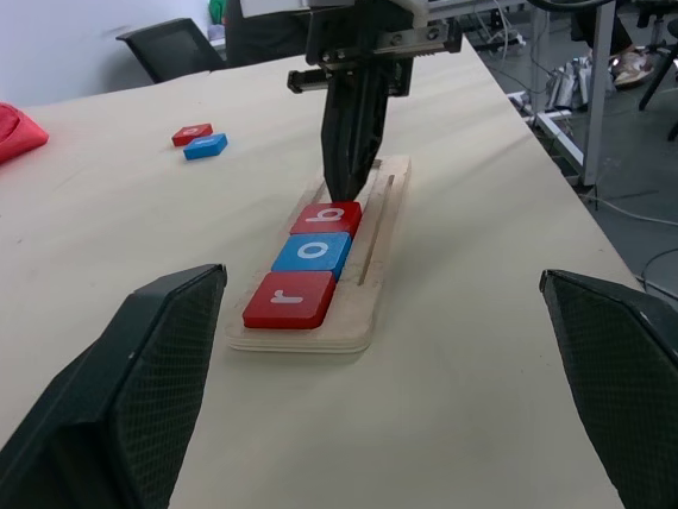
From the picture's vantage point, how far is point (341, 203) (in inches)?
9.50

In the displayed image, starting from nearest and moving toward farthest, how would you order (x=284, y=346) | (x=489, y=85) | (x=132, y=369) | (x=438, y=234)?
(x=132, y=369) < (x=284, y=346) < (x=438, y=234) < (x=489, y=85)

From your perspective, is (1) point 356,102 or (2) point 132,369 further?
(1) point 356,102

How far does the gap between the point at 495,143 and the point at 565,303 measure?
23.6cm

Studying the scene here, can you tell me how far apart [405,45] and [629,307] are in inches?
6.79

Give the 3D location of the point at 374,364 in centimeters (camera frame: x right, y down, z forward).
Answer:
(1.2, 3.9, 16.5)

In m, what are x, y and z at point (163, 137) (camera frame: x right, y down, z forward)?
(-0.178, -0.119, 0.478)

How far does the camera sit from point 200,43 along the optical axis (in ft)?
4.22

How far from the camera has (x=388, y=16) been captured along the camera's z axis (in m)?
0.21

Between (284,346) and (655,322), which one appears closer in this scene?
(655,322)

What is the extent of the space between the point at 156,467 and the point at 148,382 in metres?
0.01

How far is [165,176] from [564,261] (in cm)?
30.6

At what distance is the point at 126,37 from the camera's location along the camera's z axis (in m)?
1.02

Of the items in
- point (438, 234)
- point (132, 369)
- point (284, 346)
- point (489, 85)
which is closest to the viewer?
point (132, 369)

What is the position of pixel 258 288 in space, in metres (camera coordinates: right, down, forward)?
(-0.033, 0.014, 0.194)

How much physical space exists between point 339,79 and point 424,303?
0.396ft

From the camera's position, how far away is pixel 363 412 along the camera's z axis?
0.15 metres

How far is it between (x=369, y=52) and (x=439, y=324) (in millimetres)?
128

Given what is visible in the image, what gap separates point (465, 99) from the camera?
0.39 metres

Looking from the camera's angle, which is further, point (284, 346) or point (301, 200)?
point (301, 200)

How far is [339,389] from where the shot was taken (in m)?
0.16

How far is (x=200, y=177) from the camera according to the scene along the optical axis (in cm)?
36.1

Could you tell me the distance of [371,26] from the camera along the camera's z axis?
20.9 centimetres
